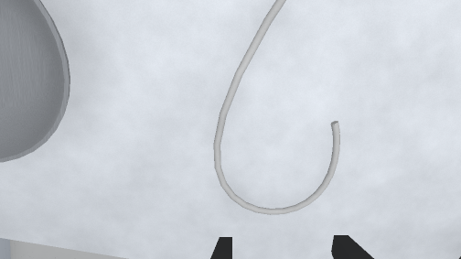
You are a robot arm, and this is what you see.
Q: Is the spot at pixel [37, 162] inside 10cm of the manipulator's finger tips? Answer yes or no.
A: No
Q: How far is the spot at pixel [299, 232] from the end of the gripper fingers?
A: The straight-line distance between the gripper tips and the spot at pixel [299, 232] is 18.7cm.
